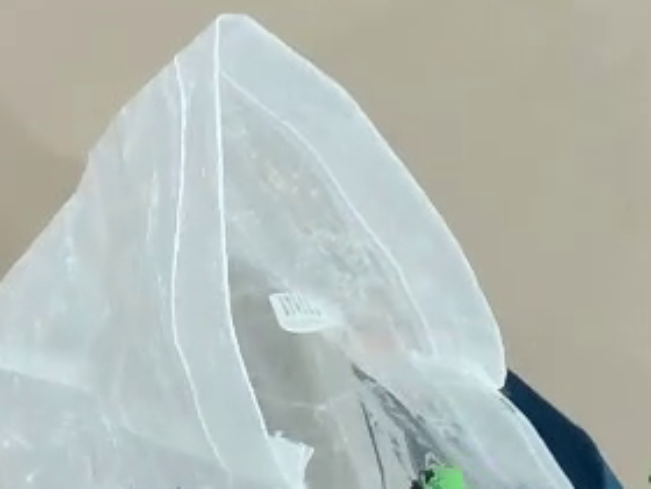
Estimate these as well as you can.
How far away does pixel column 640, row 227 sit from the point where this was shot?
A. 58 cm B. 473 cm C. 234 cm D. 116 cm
A
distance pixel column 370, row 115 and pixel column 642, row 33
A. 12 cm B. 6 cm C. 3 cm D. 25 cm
D
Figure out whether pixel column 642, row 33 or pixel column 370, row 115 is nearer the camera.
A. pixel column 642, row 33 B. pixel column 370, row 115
B
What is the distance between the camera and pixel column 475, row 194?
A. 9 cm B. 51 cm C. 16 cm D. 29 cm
B
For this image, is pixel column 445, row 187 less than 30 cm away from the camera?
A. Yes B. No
B
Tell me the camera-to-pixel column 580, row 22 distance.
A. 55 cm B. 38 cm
A
